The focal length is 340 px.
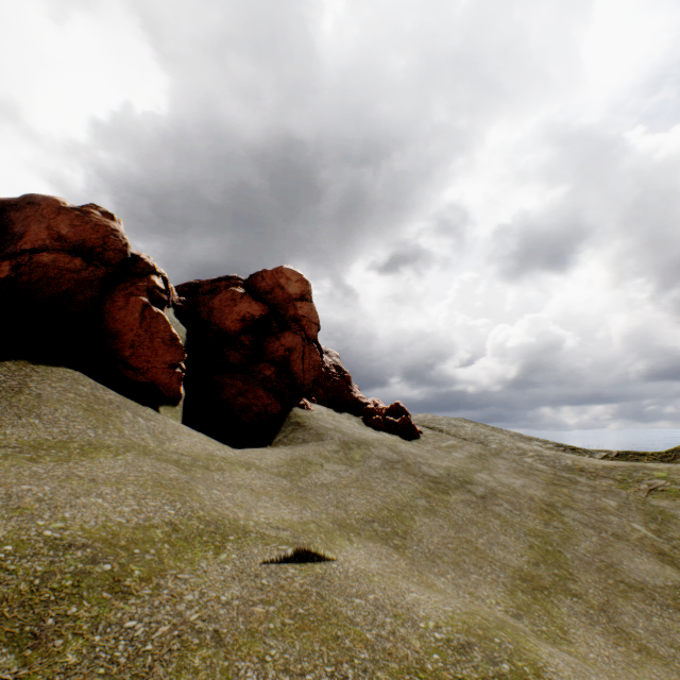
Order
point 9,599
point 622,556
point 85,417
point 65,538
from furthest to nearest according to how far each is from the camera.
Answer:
point 622,556
point 85,417
point 65,538
point 9,599

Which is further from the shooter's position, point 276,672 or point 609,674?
point 609,674

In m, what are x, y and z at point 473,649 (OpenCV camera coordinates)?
(1.56, 3.62, 3.98)

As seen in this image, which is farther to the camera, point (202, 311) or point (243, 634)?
point (202, 311)

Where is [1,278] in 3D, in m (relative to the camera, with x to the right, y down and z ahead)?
(-8.54, -1.54, 8.58)

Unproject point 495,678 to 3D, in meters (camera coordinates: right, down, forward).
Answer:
(1.68, 3.65, 3.67)

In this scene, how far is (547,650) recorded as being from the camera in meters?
4.74

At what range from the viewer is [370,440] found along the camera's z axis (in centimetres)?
1448

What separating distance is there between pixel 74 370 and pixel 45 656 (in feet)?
24.2

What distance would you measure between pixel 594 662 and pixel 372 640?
453cm

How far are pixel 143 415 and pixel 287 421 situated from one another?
688 centimetres

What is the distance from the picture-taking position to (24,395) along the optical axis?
675 cm

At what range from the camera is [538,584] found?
766 centimetres

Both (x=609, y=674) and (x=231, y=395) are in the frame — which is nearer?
(x=609, y=674)

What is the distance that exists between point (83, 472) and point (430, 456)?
41.7ft

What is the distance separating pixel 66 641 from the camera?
2.68 m

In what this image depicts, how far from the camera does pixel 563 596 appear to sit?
751 cm

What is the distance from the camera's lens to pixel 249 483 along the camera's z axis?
752cm

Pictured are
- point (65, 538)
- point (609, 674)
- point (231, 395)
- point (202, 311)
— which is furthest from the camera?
point (202, 311)

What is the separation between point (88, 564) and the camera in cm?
338

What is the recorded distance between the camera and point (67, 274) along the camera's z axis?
955 cm

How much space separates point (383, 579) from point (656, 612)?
7.63m

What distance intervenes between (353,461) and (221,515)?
7157mm
